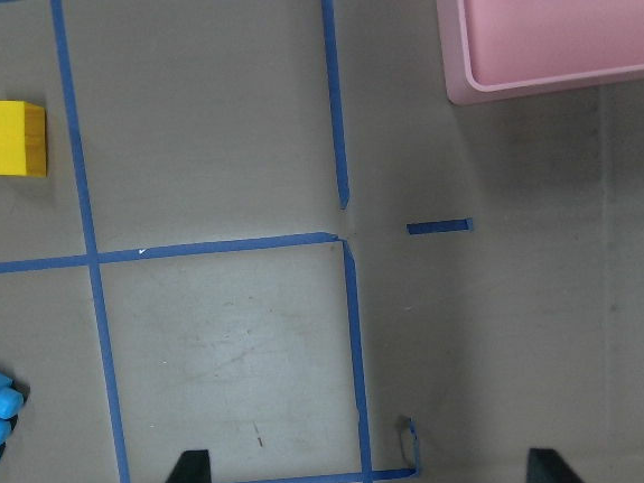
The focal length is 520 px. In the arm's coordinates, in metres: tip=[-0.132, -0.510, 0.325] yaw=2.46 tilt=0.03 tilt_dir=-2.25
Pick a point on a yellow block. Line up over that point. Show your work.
Yellow block: pixel (11, 126)
Spot straight below the gripper: (348, 303)
Gap right in the picture ≈ -0.286 m
Gap up in the picture ≈ 0.166 m
Picture right, in the arm's axes = (cos(yaw), sin(yaw)) = (cos(2.46), sin(2.46)) = (-0.777, 0.630)
Picture up, in the arm's axes = (-sin(yaw), cos(yaw)) = (-0.630, -0.777)
Move = gap right * picture right + gap up * picture up = -0.286 * (-0.777, 0.630) + 0.166 * (-0.630, -0.777) = (0.118, -0.309) m
Target = tip + move = (-0.132, -0.510) + (0.118, -0.309) = (-0.014, -0.819) m
Distance to move = sqrt(0.118^2 + (-0.309)^2) = 0.331 m
Lined up to begin with (within 0.02 m)? 0.331 >= 0.02, so no
